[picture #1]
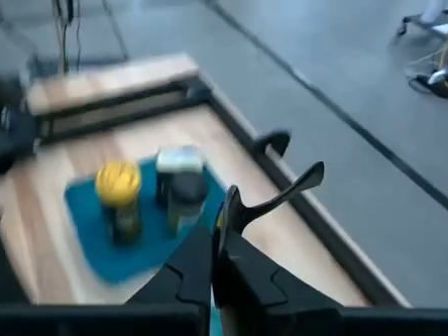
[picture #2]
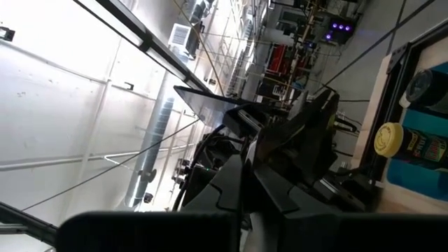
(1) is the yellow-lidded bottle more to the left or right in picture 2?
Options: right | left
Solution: right
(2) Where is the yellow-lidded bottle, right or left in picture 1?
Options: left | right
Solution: left
